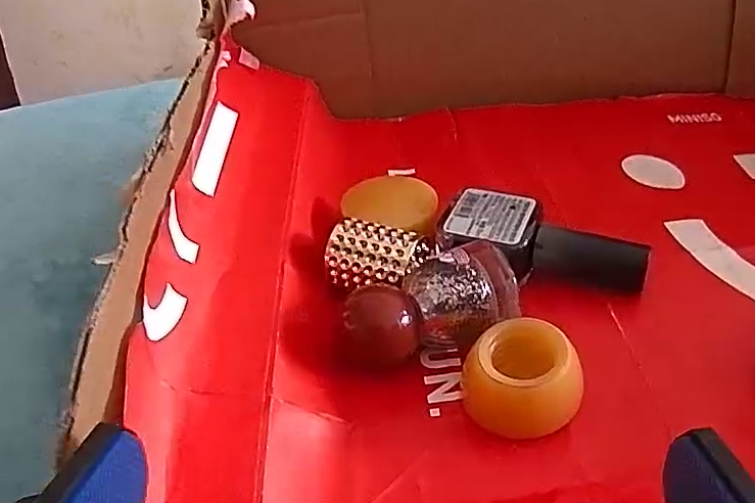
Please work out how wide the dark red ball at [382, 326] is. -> 2.3 cm
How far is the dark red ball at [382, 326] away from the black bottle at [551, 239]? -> 7.1 cm
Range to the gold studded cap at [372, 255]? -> 20.9 cm
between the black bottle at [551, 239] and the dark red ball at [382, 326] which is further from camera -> the black bottle
